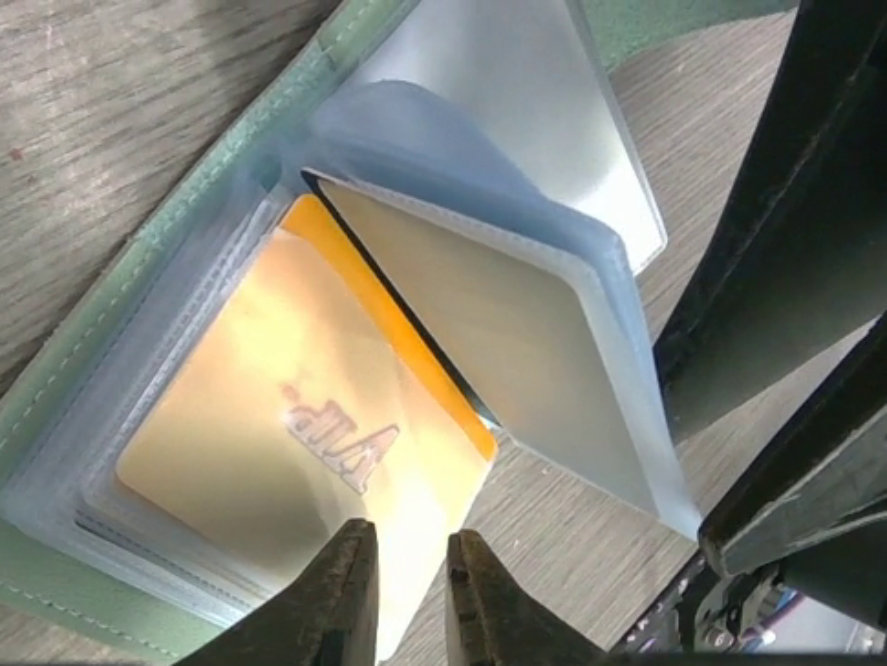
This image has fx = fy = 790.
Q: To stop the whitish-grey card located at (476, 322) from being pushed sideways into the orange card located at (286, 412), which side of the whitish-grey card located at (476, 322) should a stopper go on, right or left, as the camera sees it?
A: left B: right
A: A
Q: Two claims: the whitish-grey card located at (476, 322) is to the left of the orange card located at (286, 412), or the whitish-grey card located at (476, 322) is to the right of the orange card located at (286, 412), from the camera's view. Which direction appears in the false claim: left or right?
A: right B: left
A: B
